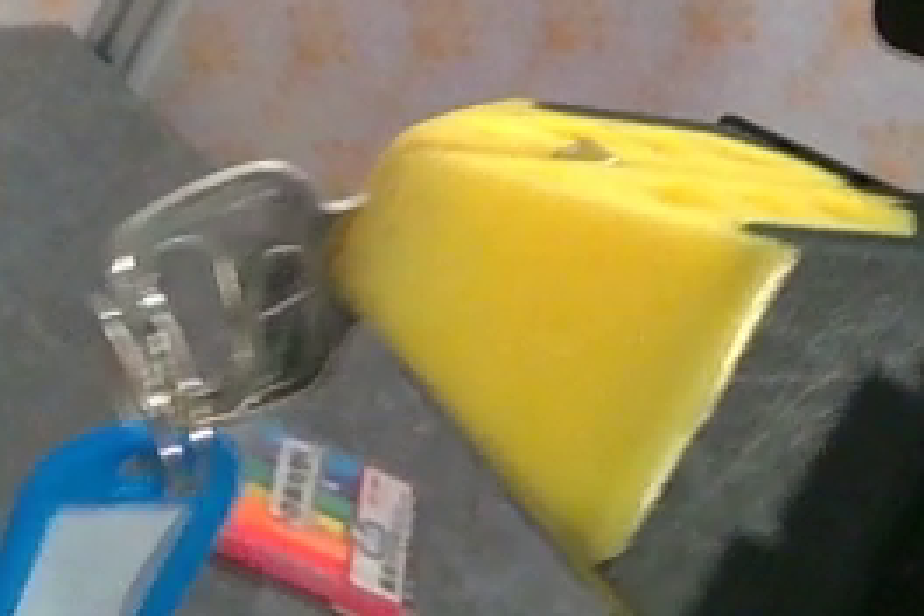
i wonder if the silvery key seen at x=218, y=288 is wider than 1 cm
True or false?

true

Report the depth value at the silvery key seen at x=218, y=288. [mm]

~125 mm

